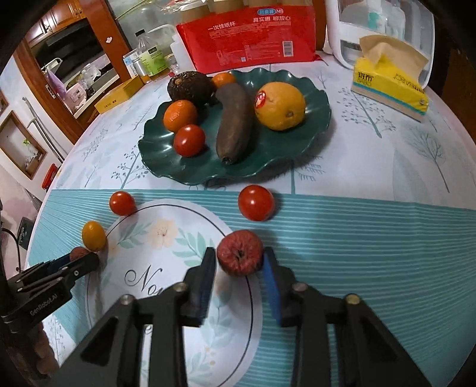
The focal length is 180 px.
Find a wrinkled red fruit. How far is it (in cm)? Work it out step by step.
Pixel: (239, 252)
Edge pixels: (218, 260), (263, 245)
Apparent size = √((263 − 218)² + (260 − 245)²) = 47 px
Physical size ≈ 3.1 cm
Depth = focal length × physical size ÷ apparent size = 180 × 3.1 ÷ 47 = 11.9 cm
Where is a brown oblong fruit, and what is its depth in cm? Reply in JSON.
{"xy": [235, 122], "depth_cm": 15.6}
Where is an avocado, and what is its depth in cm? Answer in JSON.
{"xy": [190, 86], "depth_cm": 19.4}
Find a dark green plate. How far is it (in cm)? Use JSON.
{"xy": [315, 124], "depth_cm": 15.7}
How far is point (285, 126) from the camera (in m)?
0.17
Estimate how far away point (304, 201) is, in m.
0.14
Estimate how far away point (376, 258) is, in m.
0.10
